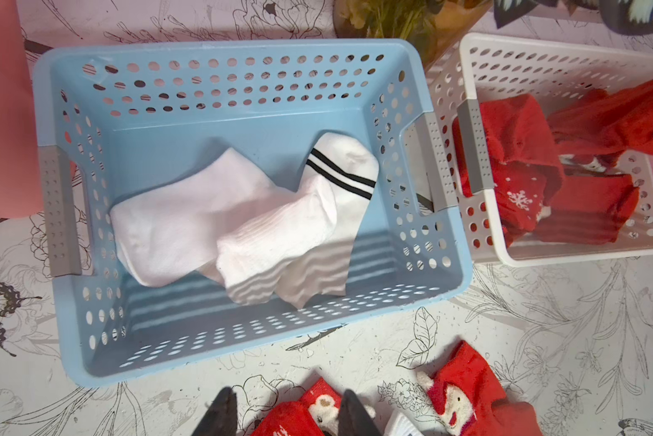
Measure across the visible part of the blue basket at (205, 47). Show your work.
Physical size ≈ 29.2 cm
Opposite edges: (46, 221), (448, 171)
Size in the image = √((448 − 46)² + (221 − 171)²) = 405 px
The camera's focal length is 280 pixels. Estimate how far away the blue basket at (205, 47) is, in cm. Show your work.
Distance from the camera = focal length × physical size ÷ size in the image = 280 × 29.2 ÷ 405 = 20.2 cm
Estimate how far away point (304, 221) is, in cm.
24.4
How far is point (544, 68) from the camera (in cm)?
31.4
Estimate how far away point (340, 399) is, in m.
0.26
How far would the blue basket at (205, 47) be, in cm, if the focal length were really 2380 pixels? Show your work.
Distance from the camera = focal length × physical size ÷ size in the image = 2380 × 29.2 ÷ 405 = 171.6 cm
